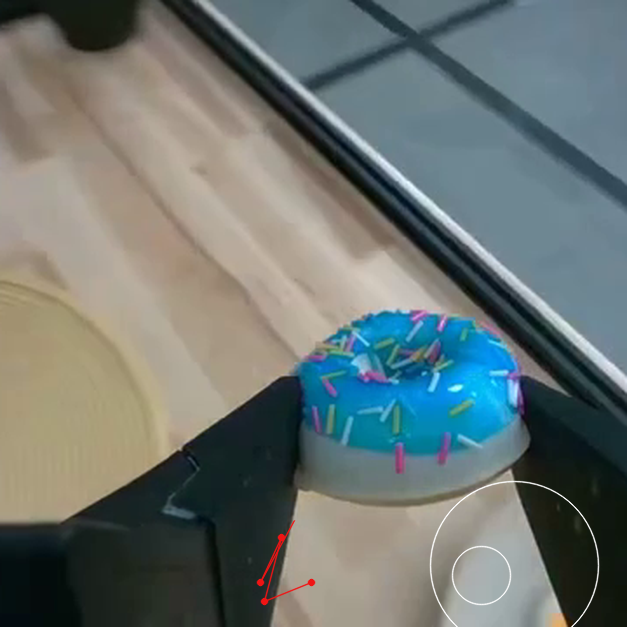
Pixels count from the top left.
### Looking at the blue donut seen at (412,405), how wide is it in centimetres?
3.6 centimeters.

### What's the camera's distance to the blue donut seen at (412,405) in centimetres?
8.7 centimeters.

